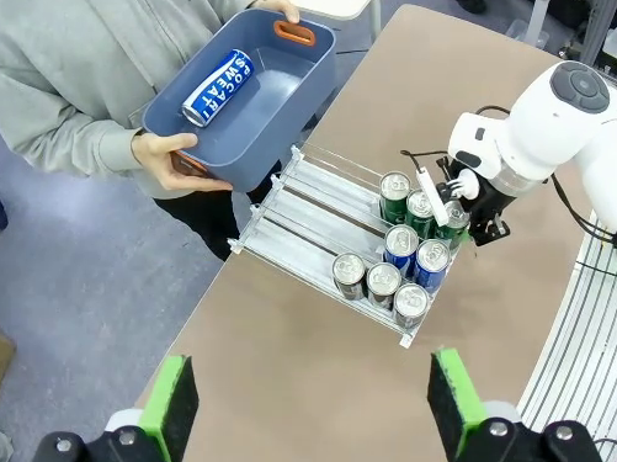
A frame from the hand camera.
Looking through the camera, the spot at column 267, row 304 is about 31.4 inches away.
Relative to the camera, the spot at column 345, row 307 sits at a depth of 30.5 inches.
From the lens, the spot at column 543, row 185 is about 31.3 inches away.
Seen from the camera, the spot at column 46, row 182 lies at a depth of 85.2 inches.
